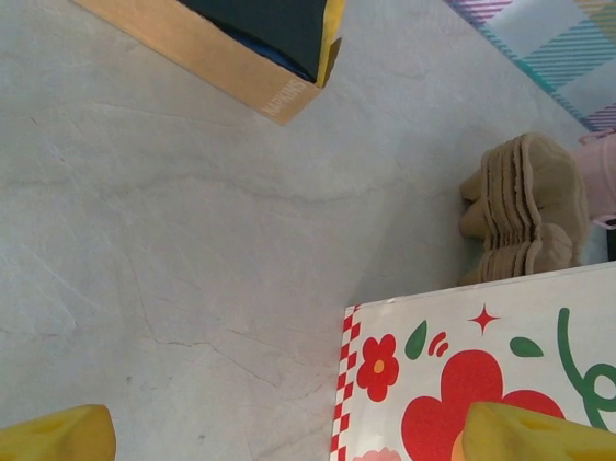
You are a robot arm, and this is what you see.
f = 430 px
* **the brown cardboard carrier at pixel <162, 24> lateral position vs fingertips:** Left by 3 inches
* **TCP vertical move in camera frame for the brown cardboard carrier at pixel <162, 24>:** Up
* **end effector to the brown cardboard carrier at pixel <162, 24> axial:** 10 inches
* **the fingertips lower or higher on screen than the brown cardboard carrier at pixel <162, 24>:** Lower
